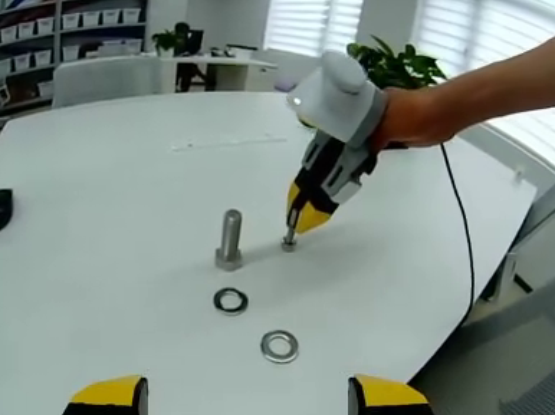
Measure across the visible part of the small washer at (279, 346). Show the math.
Physical size ≈ 3.6 cm
Edges: (260, 346), (298, 346)
Apparent size = 298 - 260 = 38 px
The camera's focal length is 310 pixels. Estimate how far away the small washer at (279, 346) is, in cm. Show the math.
Distance from the camera = focal length * physical size / apparent size = 310 * 3.6 / 38 = 29.4 cm
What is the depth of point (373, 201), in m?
0.539
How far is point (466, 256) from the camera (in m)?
0.444
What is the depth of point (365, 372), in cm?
26.0
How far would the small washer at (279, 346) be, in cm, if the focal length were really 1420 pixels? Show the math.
Distance from the camera = focal length * physical size / apparent size = 1420 * 3.6 / 38 = 134.5 cm
